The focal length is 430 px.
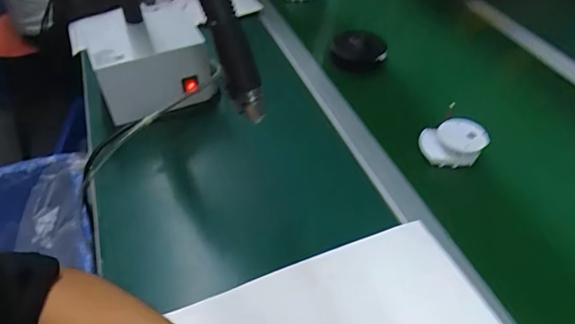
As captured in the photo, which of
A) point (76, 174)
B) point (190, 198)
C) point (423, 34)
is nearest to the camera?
point (190, 198)

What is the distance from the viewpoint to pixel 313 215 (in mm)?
658

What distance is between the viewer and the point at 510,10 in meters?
1.025

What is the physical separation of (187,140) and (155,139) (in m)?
0.047

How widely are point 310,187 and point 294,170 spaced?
40 millimetres

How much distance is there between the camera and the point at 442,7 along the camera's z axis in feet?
3.351

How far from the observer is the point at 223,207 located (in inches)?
25.41

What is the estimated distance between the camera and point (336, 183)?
0.637 meters

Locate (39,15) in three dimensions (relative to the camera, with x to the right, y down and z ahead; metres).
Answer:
(-0.685, -0.405, 1.189)

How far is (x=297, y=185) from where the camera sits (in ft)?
2.068

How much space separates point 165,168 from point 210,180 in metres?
0.068

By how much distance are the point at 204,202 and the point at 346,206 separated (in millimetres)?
215

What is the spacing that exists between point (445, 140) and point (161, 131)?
404 millimetres

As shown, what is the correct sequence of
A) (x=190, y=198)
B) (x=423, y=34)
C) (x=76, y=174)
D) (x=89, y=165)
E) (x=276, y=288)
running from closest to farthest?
1. (x=276, y=288)
2. (x=89, y=165)
3. (x=190, y=198)
4. (x=76, y=174)
5. (x=423, y=34)

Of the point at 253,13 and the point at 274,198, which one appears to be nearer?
the point at 274,198

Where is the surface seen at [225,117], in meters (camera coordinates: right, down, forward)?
(-0.086, -0.061, 0.594)

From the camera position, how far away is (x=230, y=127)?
23.40 inches

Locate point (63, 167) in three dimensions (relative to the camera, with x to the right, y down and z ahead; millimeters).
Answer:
(-421, 10, 808)

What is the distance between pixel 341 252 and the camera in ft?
1.609

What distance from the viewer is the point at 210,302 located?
461 millimetres

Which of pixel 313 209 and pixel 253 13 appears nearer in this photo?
pixel 313 209

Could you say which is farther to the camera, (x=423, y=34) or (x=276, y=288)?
(x=423, y=34)

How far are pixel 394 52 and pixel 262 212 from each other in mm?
643
